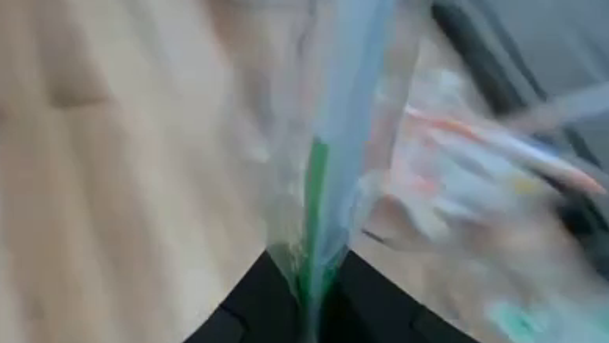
Seen from the camera, of the spot at pixel (60,215) and the spot at pixel (437,216) the further one is the spot at pixel (437,216).
In this image, the depth of the spot at pixel (94,113) is roughly 32.5 cm.
Relative to the camera, the spot at pixel (166,213) sits at a depth of 31.1 cm.
Out of the spot at pixel (24,80) and the spot at pixel (473,66), closest to the camera is the spot at pixel (24,80).
As the crow flies, the spot at pixel (24,80) to the spot at pixel (473,66) is 38.0 cm.
From the lens, the spot at pixel (111,93) is about 33.8 cm away.
The distance from the spot at pixel (60,215) to the spot at pixel (94,113) is 7.6 cm.
